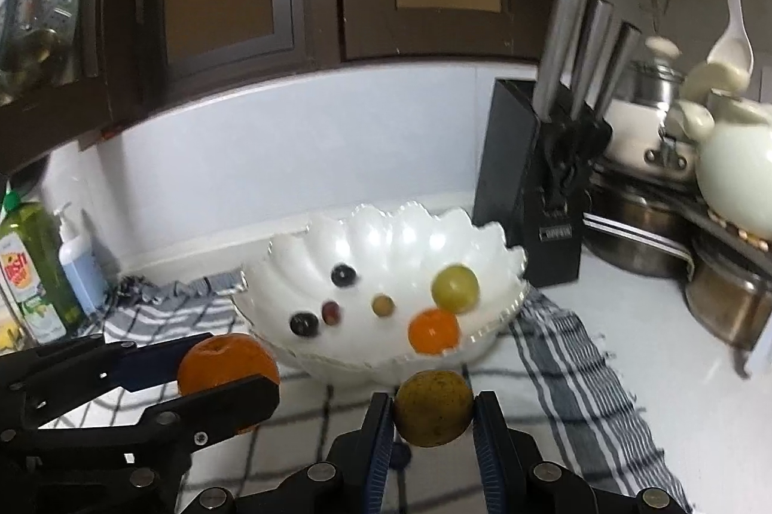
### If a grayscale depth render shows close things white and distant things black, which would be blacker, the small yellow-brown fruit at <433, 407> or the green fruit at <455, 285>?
the green fruit

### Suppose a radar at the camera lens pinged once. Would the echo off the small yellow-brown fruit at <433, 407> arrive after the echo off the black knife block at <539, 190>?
no

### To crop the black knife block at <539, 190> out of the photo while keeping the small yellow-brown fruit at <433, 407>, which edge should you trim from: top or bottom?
top

